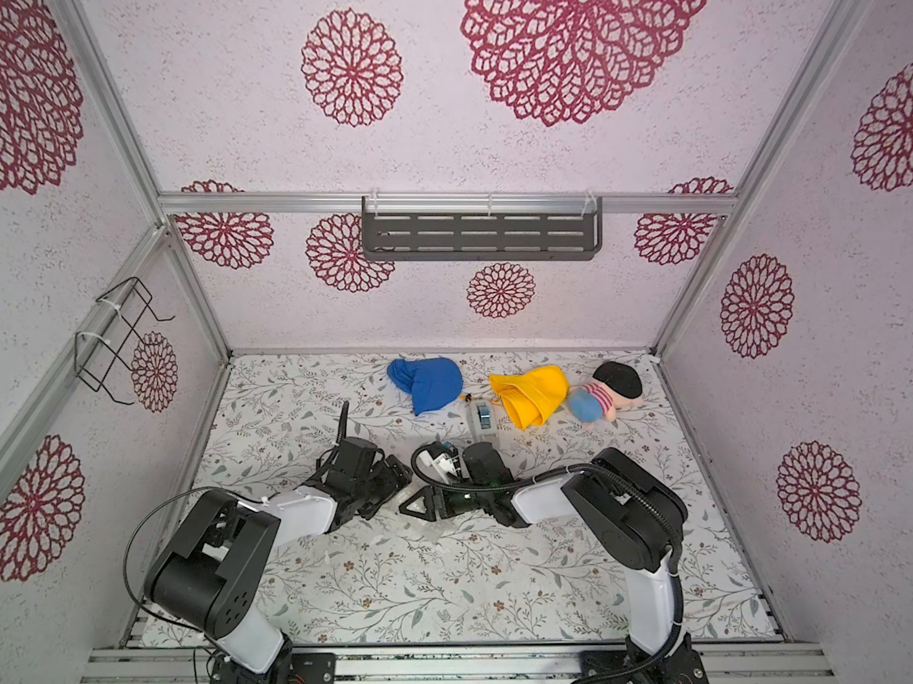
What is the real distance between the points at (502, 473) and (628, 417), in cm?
46.7
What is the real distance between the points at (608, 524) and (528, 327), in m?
0.774
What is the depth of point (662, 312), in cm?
119.4
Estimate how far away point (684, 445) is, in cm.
105.5
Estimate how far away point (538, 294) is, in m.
1.156
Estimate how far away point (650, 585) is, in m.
0.574
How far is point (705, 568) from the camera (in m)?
0.871
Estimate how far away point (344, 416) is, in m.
0.769
